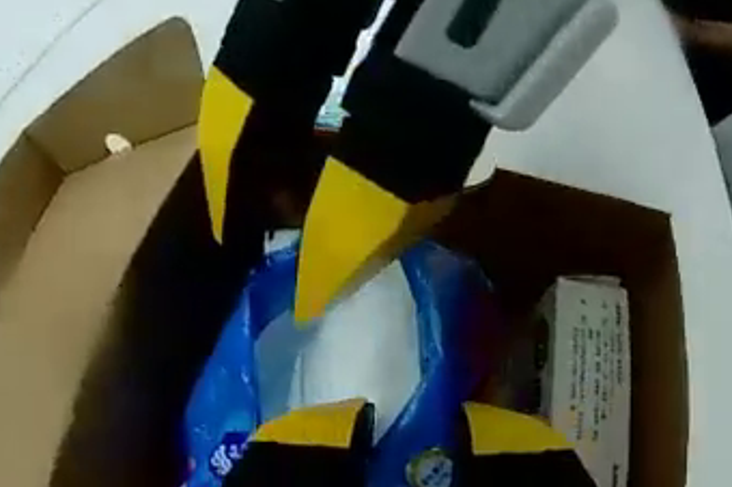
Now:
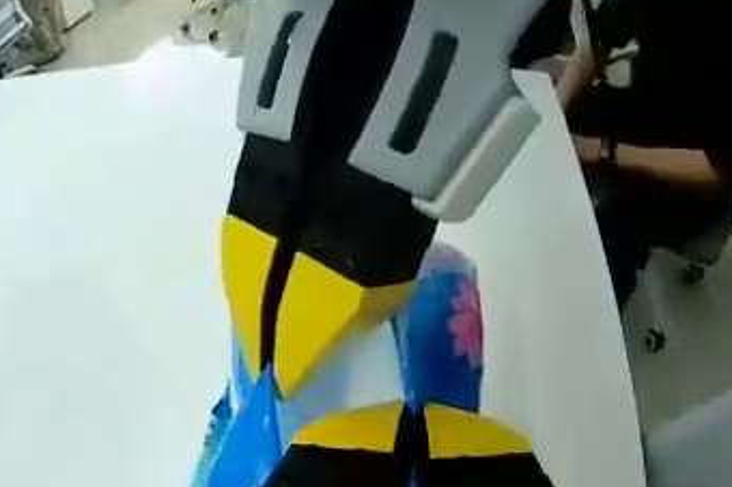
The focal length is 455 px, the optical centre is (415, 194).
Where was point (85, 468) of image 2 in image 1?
hidden
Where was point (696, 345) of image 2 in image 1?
hidden
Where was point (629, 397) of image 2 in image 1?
[694, 92]
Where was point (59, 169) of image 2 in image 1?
out of view
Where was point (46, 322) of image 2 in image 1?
out of view
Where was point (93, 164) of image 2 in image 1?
out of view
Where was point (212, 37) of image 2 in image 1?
out of view
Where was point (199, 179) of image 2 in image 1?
out of view
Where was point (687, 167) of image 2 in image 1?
out of view
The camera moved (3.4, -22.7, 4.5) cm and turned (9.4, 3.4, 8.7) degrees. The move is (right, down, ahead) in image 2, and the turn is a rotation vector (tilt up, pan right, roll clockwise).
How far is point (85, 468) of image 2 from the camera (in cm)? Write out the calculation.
Same point in image 1: hidden, so can't triangulate
Estimated depth ≈ 23.4 cm
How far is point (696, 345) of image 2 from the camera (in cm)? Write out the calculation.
Same point in image 1: hidden, so can't triangulate
Estimated depth ≈ 111.9 cm
